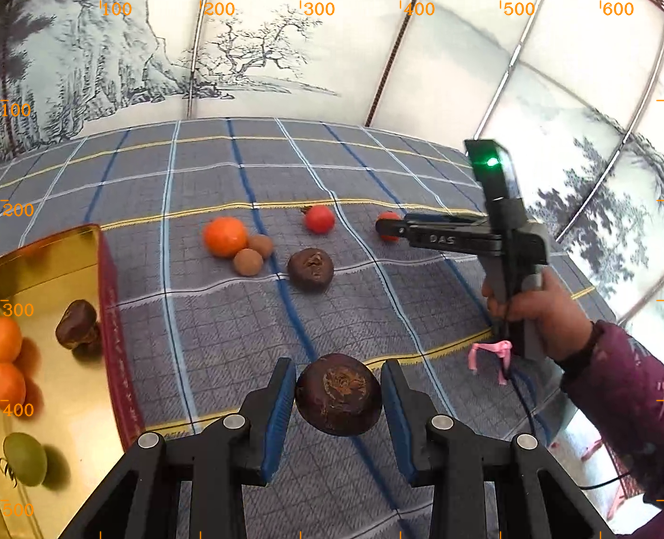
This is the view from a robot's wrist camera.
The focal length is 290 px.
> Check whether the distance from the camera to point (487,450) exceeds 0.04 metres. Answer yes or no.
yes
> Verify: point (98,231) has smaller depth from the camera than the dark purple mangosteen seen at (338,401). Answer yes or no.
no
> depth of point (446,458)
0.059 metres
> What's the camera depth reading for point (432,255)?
0.344 metres
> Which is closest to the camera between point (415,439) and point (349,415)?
point (415,439)
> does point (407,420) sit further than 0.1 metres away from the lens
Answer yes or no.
no
